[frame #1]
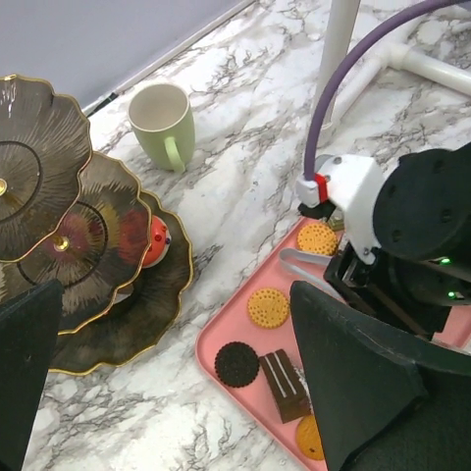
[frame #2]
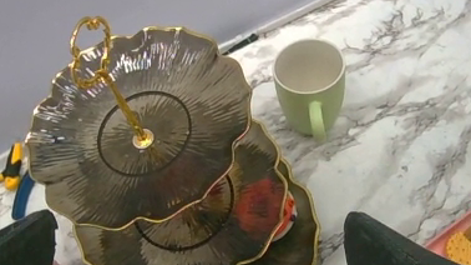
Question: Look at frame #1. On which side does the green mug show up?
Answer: left

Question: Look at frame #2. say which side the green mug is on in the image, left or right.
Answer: right

